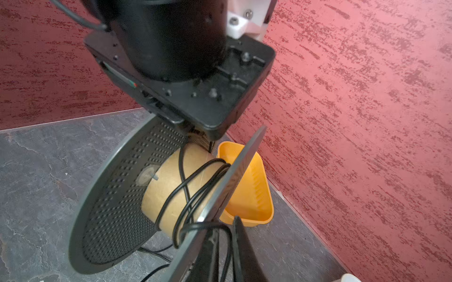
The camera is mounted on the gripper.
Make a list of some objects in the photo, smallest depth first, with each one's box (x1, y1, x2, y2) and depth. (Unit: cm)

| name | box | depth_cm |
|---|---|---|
| black cable | [172, 164, 230, 249] | 13.9 |
| yellow plastic basket | [217, 141, 274, 227] | 50.3 |

